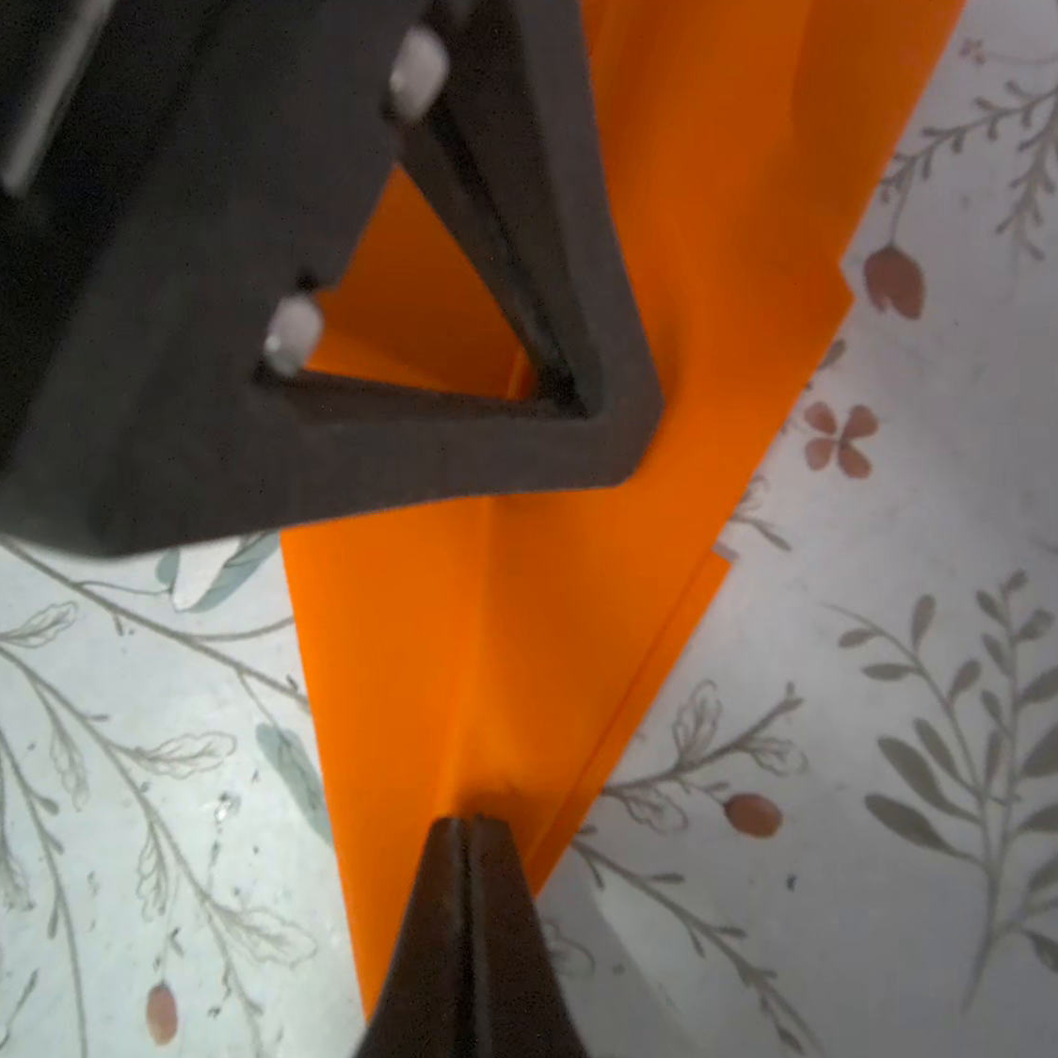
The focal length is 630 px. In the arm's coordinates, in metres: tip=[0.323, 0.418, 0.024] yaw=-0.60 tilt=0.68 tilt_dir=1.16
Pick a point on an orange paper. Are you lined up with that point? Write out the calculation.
Orange paper: pixel (492, 620)
Spot straight below the gripper: (471, 843)
Offset right in the image: about 0.004 m
Offset up in the image: about 0.032 m
Image right, in the arm's axes = (cos(yaw), sin(yaw)) = (cos(-0.60), sin(-0.60)) = (0.825, -0.565)
Image up, in the arm's axes = (-sin(yaw), cos(yaw)) = (0.565, 0.825)
Move = offset right * image right + offset up * image up = 0.004 * (0.825, -0.565) + 0.032 * (0.565, 0.825) = (0.021, 0.024) m
Goal = tip + move = (0.323, 0.418) + (0.021, 0.024) = (0.344, 0.442) m
Length of the move = sqrt(0.021^2 + 0.024^2) = 0.032 m
Lined up (within 0.02 m)? 0.032 >= 0.02, so no
